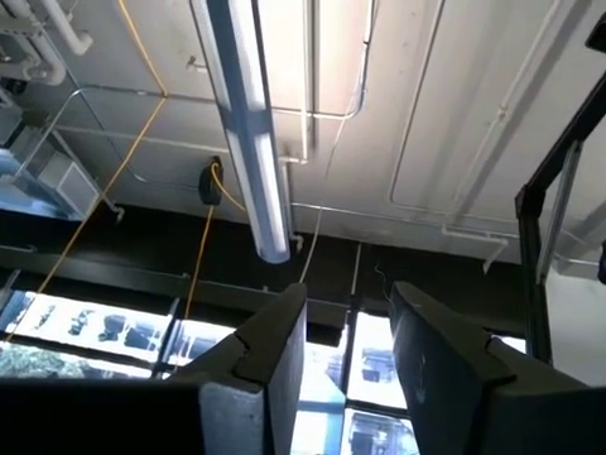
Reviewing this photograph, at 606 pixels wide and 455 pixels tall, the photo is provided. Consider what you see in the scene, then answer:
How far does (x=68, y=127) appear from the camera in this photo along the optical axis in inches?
119.68

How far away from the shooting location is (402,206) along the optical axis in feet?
10.430

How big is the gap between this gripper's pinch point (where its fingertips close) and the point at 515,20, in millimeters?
2170

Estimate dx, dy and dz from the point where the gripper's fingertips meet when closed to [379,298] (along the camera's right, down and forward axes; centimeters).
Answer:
(64.5, 59.5, 339.1)

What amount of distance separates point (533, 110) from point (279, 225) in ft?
5.075

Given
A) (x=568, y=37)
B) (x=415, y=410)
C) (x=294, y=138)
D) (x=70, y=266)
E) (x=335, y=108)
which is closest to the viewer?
(x=415, y=410)

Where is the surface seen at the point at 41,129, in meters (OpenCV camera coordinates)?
(-1.887, -0.704, 2.974)

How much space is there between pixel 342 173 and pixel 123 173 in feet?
6.055

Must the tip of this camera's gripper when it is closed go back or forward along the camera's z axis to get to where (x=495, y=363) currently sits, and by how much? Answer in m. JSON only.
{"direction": "back", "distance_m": 0.047}

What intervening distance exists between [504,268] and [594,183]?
115.9cm

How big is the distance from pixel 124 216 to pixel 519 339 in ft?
11.843

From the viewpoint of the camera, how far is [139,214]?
3837mm

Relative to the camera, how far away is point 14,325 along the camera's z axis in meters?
3.463

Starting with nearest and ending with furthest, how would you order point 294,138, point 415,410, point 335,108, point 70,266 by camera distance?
point 415,410
point 335,108
point 294,138
point 70,266

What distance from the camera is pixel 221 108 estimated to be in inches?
65.98

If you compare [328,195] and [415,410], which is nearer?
[415,410]

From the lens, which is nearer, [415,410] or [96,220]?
[415,410]

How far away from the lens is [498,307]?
11.124 feet

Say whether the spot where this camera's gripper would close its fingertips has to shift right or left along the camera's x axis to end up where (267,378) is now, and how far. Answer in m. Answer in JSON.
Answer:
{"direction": "left", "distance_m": 0.018}

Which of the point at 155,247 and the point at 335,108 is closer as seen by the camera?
the point at 335,108

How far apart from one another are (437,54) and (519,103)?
544mm

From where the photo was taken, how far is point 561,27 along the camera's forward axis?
1.800 meters

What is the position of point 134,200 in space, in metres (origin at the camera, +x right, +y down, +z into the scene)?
(-1.534, -0.246, 3.755)

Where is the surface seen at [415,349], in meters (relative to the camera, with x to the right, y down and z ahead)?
(0.025, 0.027, 0.088)

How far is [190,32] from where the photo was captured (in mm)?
2162

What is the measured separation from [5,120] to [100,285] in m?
1.489

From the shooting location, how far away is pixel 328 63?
2220 mm
